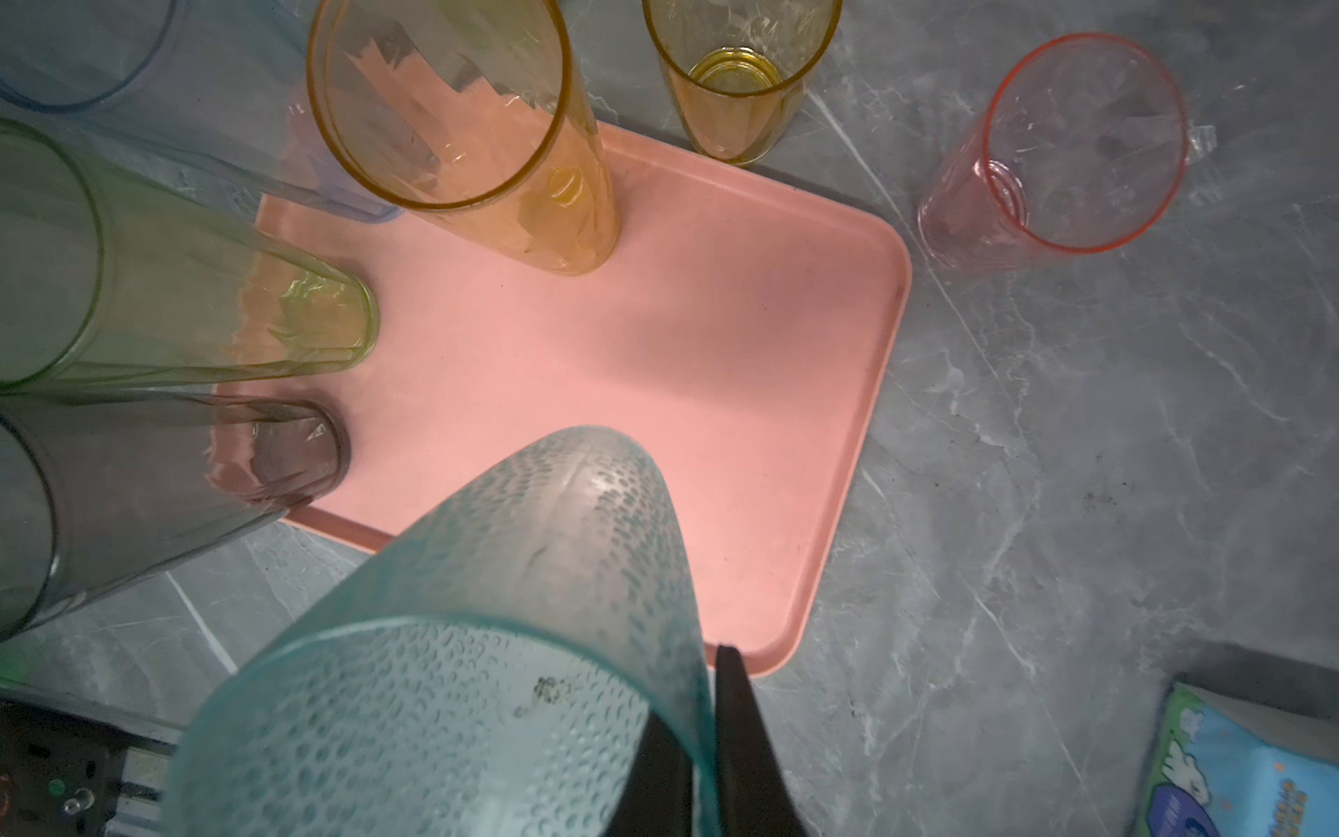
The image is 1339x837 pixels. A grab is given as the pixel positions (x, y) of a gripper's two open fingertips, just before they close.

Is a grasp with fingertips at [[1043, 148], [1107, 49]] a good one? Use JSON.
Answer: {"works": true}

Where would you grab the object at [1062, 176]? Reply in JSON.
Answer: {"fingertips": [[935, 155], [1089, 270]]}

